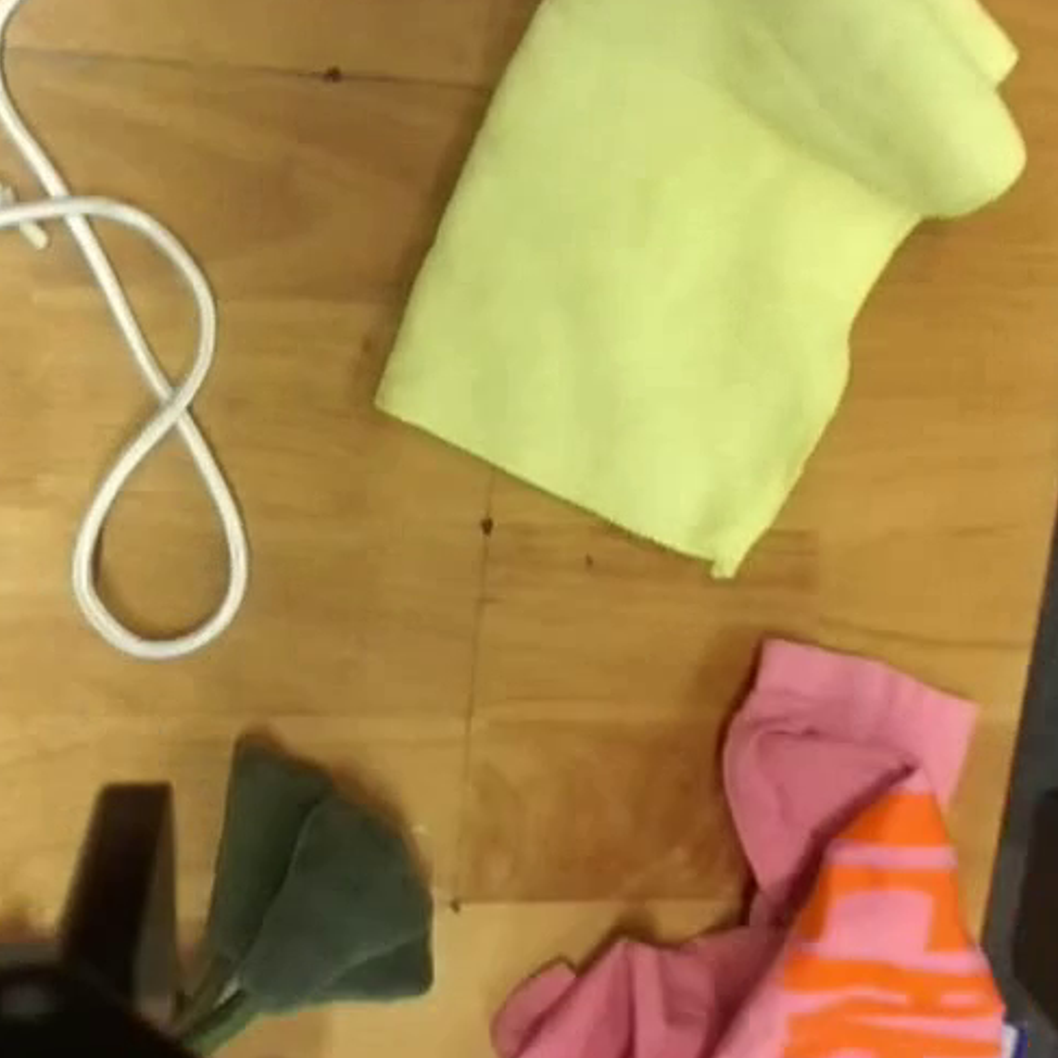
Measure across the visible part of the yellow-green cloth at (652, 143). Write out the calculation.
True span ≈ 15.7 cm
Opposite edges: (505, 72), (890, 260)
Span in pixels = √((890 − 505)² + (260 − 72)²) = 428 px
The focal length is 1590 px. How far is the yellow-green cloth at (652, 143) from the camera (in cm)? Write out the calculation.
Distance = focal length × true span / span in pixels = 1590 × 15.7 / 428 = 58.3 cm
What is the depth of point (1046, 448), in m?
0.617
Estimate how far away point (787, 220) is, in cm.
57.3
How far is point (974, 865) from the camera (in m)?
0.664
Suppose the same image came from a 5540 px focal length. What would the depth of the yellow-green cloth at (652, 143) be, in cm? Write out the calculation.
Distance = focal length × true span / span in pixels = 5540 × 15.7 / 428 = 203.2 cm
